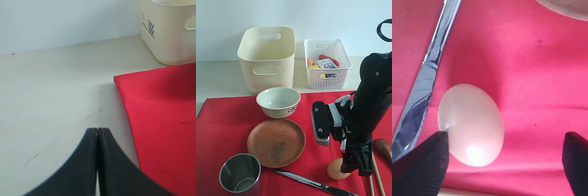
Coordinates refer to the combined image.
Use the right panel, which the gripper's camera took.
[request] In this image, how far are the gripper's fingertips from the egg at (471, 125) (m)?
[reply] 0.027 m.
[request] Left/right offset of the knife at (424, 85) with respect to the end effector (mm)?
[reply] Left: 62 mm.
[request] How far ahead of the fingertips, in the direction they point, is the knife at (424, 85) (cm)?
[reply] 4.3 cm.
